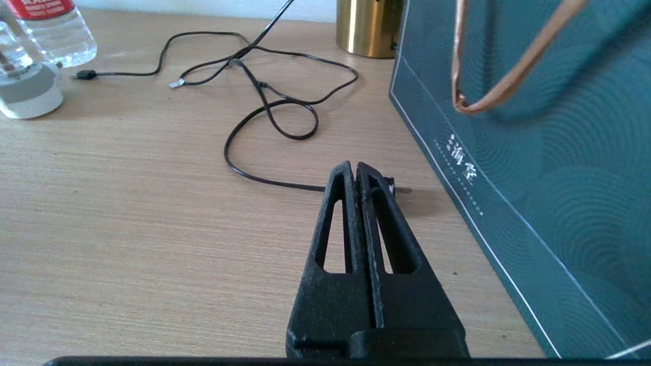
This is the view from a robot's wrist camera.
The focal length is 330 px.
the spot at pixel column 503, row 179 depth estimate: 21.4 cm
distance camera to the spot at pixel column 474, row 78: 22.8 cm
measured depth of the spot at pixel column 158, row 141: 32.7 cm
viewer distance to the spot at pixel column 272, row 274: 23.1 cm
